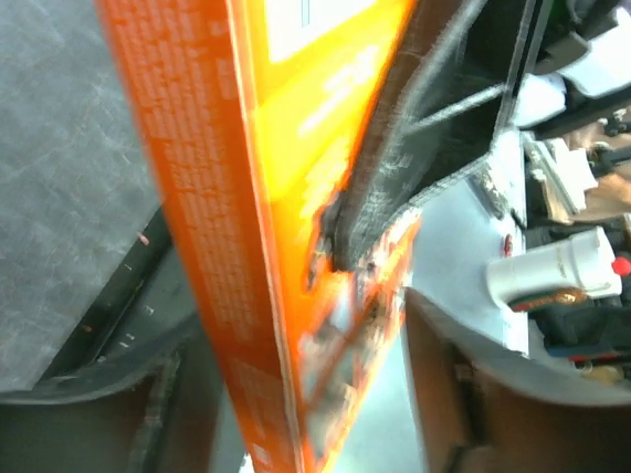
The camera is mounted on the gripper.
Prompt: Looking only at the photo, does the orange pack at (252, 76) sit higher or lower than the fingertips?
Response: Higher.

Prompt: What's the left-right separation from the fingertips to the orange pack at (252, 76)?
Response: Left 0.8 cm.

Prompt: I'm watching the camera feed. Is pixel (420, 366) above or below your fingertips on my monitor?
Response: Below.

